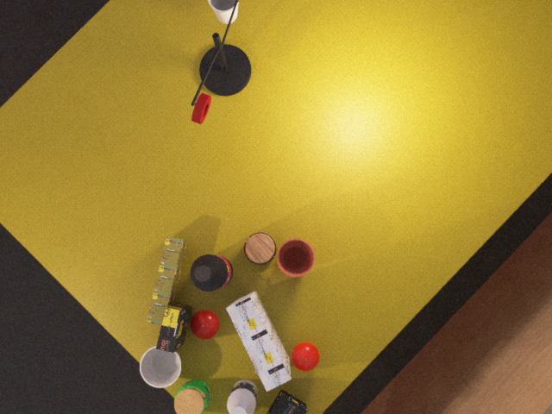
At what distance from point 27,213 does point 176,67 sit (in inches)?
19.25

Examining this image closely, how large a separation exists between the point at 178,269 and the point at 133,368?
0.98m

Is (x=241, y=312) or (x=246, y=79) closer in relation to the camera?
(x=241, y=312)

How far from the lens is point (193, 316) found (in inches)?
62.22

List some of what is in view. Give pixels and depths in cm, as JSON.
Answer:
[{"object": "box", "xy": [166, 279], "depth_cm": 154.4}, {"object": "cup", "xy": [296, 257], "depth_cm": 162.5}]

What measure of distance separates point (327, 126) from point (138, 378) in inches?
49.16

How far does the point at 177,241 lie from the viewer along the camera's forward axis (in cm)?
155.0

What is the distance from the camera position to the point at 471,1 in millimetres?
1675

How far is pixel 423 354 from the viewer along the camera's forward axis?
92.31 inches

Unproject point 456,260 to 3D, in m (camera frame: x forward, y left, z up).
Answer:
(1.626, -0.418, -0.125)

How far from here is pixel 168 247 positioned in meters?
1.55

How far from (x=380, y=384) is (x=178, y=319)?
1.17 metres

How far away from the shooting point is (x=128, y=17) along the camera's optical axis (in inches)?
66.00

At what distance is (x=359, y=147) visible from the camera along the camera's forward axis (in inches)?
64.90

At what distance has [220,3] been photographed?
1.59m

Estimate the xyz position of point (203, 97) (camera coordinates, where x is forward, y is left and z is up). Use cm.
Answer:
(146.8, 15.2, 22.8)

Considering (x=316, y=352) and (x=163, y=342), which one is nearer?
(x=163, y=342)

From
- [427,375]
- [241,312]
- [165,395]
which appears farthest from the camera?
[165,395]
